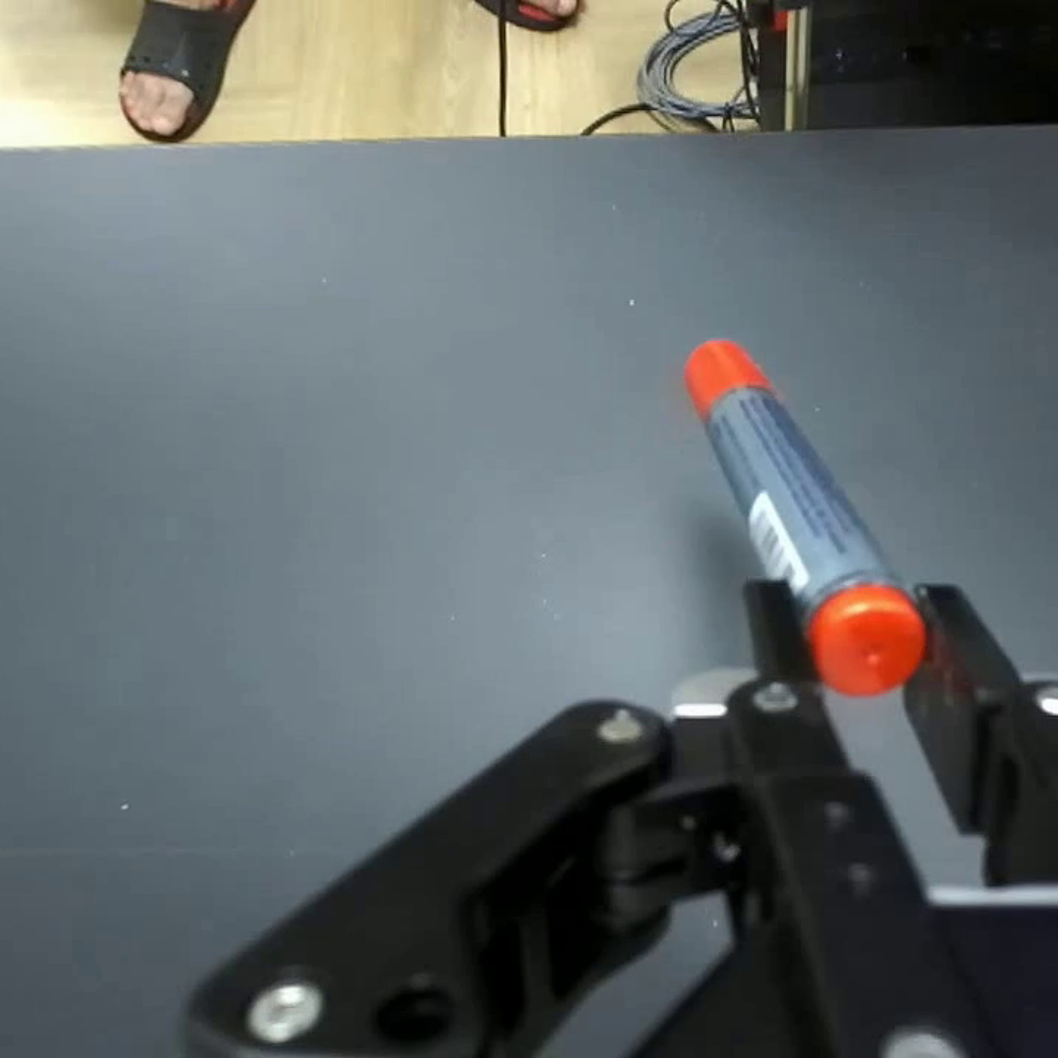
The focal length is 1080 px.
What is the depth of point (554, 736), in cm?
12.0
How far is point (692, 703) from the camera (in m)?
0.139
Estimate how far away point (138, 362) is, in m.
0.356
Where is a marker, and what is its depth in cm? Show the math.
Position in the image: (813, 541)
Opposite edges: (753, 540), (843, 494)
Span in the image = √((843 - 753)² + (540 - 494)²) = 101 px
True span ≈ 1.7 cm
Distance from the camera = focal length × true span / span in the image = 1080 × 1.7 / 101 = 18.2 cm
